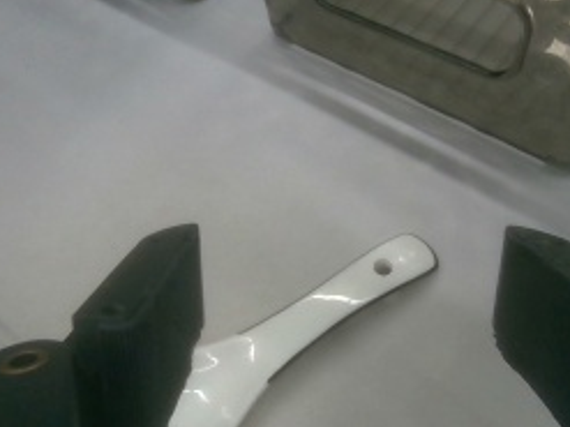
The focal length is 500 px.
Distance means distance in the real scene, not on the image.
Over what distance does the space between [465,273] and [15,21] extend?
266 millimetres

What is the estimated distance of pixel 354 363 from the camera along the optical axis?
15.9 centimetres

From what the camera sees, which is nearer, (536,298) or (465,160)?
(536,298)

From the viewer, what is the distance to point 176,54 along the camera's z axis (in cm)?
24.4

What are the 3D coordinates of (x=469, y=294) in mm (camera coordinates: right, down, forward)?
(61, 27, 163)

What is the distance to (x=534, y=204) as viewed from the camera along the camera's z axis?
0.571 feet

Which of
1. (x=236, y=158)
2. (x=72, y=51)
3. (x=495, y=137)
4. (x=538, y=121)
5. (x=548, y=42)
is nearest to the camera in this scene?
(x=548, y=42)

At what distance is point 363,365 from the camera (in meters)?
0.159

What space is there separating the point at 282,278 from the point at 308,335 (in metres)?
0.025

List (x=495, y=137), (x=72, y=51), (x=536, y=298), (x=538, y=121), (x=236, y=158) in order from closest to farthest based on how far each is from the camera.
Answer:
(x=536, y=298) < (x=538, y=121) < (x=495, y=137) < (x=236, y=158) < (x=72, y=51)

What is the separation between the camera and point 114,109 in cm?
23.4

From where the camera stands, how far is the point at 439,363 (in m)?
0.154

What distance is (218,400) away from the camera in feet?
0.509

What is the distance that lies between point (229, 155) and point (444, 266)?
9.6cm

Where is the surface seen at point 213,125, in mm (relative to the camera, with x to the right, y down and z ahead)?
(-30, -38, 218)

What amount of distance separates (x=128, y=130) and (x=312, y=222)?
0.098m

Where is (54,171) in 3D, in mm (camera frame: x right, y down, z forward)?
(-100, -18, 222)

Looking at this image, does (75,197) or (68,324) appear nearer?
(68,324)

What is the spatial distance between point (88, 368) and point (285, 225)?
0.128 metres

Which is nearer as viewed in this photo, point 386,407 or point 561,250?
point 561,250

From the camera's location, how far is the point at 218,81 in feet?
0.755

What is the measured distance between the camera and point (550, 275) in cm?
7.9

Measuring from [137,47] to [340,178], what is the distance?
130mm
